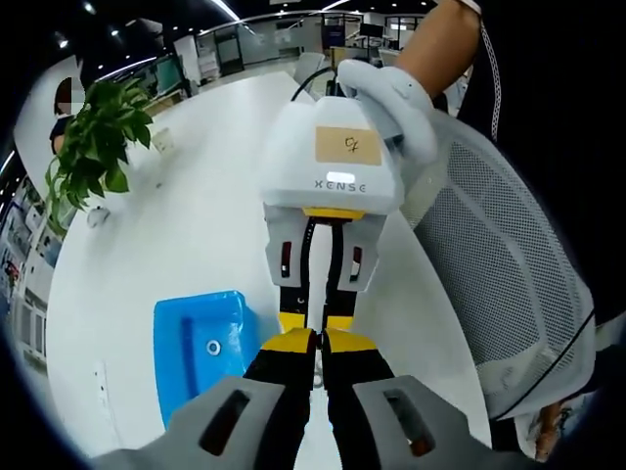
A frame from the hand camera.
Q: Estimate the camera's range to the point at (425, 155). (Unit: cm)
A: 7.7 cm.
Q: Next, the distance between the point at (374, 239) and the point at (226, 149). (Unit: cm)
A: 46.3 cm.
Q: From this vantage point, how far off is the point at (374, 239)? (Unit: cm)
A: 14.5 cm.
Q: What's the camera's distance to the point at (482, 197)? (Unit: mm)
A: 215 mm.
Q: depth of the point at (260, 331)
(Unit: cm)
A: 21.4 cm.
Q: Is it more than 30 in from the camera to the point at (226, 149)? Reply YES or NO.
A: NO.
